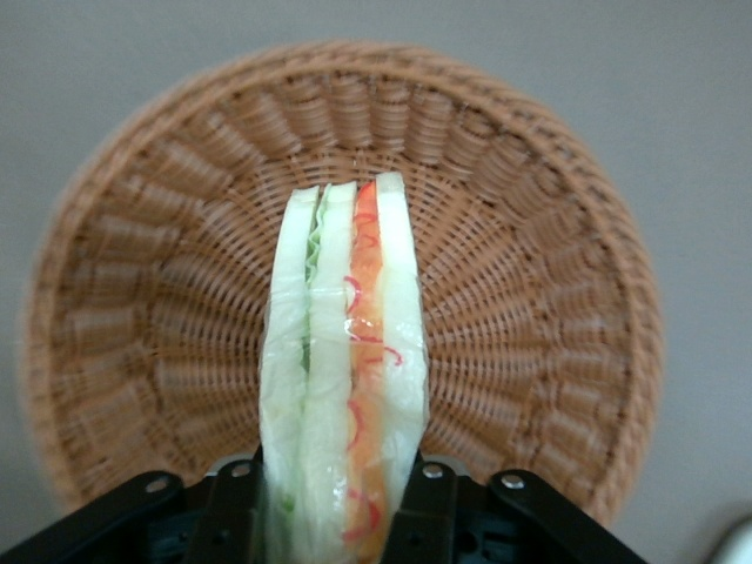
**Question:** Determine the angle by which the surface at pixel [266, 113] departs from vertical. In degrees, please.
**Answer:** 33

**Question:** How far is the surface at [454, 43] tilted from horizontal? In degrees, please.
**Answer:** 0

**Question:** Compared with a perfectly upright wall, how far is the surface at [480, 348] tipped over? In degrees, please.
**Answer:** 87

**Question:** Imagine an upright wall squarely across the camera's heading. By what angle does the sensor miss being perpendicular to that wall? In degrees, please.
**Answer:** 6

